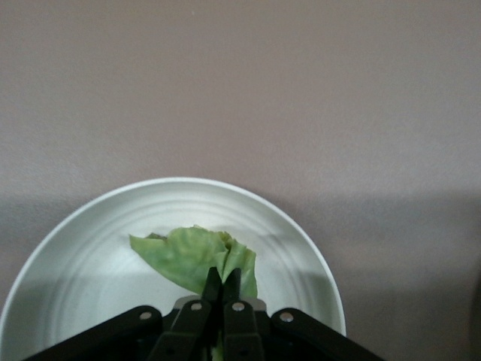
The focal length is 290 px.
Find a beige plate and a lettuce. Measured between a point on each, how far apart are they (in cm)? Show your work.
Beige plate: at (90, 256), depth ≈ 17.7 cm
Lettuce: at (188, 256), depth ≈ 16.5 cm
Gap in the image plane ≈ 6.3 cm
Depth gap = 17.7 - 16.5 = 1.2 cm
Straight-line distance = √(gap in the image plane² + depth gap²) = √(6.3² + 1.2²) = 6.4 cm
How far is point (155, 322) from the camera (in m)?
0.11
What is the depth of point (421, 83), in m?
0.22
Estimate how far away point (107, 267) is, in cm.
18.1
